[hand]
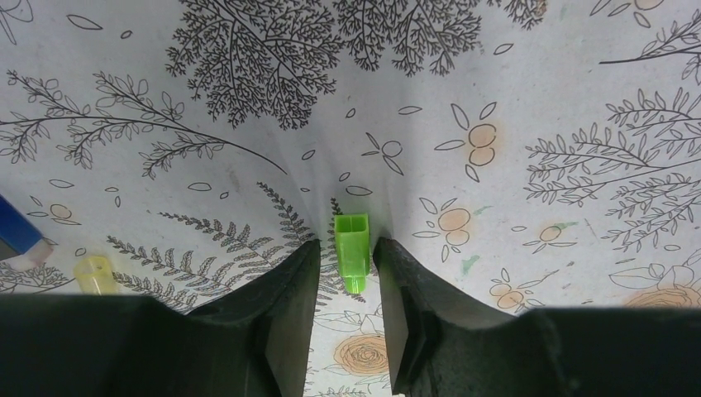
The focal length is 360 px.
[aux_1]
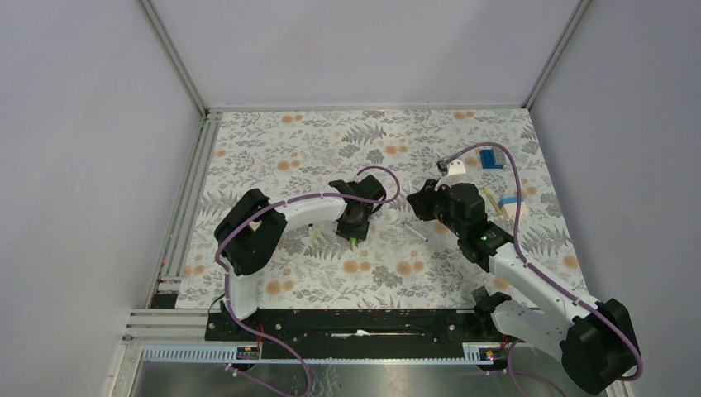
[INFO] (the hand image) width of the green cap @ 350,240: 0.013 meters
